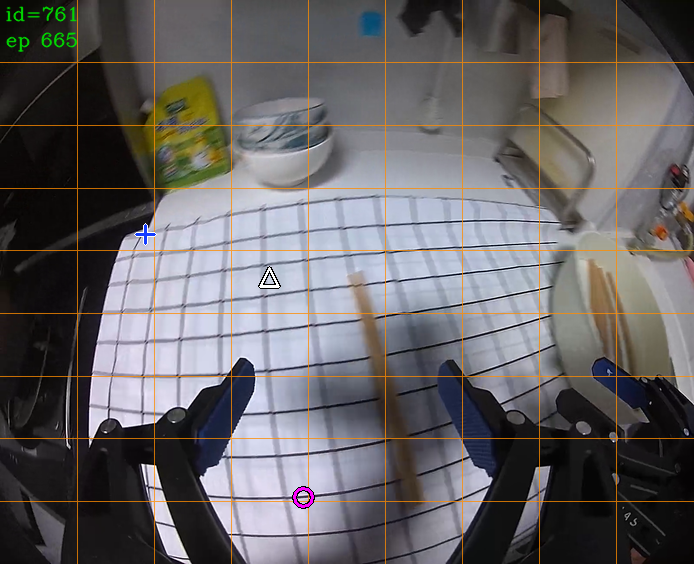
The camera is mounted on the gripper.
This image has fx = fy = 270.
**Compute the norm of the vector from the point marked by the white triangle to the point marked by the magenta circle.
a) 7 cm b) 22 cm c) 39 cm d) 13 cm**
b) 22 cm

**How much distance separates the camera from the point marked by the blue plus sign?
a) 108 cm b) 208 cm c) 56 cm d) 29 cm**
d) 29 cm

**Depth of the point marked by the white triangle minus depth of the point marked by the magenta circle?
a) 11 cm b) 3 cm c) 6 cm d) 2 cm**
a) 11 cm

